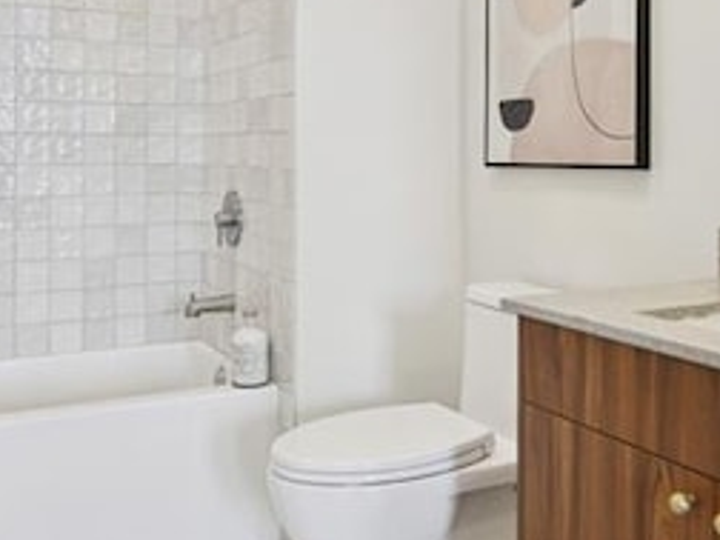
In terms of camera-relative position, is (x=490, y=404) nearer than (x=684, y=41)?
No

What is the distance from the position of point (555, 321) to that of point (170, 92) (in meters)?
2.02

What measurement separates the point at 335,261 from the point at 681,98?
1035mm

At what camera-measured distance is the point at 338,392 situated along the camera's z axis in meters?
2.42

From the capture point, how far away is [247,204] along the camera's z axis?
8.65ft

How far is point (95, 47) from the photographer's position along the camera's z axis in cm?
282

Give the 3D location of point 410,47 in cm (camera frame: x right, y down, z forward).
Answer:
(15, -65, 242)

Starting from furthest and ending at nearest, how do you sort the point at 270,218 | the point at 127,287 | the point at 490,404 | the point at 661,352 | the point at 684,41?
the point at 127,287, the point at 270,218, the point at 490,404, the point at 684,41, the point at 661,352

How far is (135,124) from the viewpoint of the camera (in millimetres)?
2912

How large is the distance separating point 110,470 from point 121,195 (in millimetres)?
994

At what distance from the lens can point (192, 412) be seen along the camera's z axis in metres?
2.35

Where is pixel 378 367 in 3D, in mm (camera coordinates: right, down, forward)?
(61, 262, 2476)

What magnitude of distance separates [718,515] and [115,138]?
233cm

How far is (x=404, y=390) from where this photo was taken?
253 centimetres

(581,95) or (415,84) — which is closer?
(581,95)

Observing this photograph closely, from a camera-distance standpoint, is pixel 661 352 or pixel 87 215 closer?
pixel 661 352

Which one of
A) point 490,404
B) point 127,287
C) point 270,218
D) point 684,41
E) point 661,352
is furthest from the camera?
point 127,287

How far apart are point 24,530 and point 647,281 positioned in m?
1.57

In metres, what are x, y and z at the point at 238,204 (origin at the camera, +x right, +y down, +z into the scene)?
(-0.37, -0.21, 2.68)

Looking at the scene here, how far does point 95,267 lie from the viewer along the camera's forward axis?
2911 mm

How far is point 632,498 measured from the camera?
122 centimetres

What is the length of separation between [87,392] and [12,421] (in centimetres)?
68

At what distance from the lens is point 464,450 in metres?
1.86
